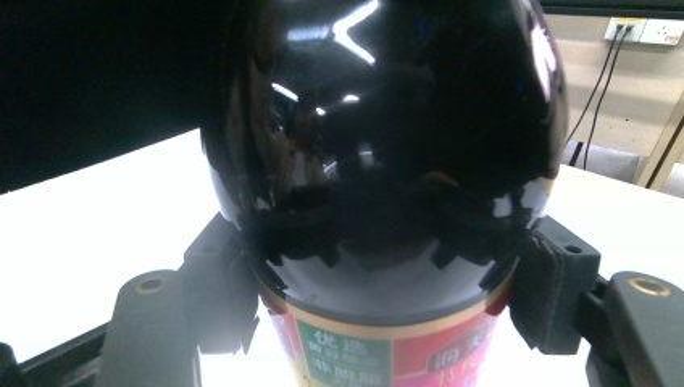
the spot at pixel (662, 270) depth estimate ... 22 centimetres
sensor-to-spot at pixel (91, 108) distance ... 39 centimetres
measured depth of the spot at pixel (633, 34) ... 100 centimetres
